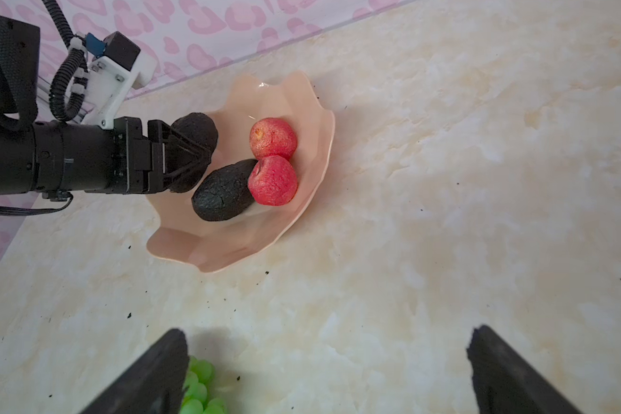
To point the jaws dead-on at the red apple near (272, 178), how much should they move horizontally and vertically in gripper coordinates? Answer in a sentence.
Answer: It's 5.1 centimetres left and 7.6 centimetres down in the gripper's frame.
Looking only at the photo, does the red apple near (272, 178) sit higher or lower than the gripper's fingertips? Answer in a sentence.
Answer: In the photo, the red apple near (272, 178) appears higher than the gripper's fingertips.
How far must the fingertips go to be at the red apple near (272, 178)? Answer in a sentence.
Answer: The Euclidean distance from the gripper fingertips to the red apple near (272, 178) is 24.9 centimetres.
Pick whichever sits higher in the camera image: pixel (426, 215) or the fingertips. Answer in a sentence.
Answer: Pixel (426, 215) is higher in the camera image.
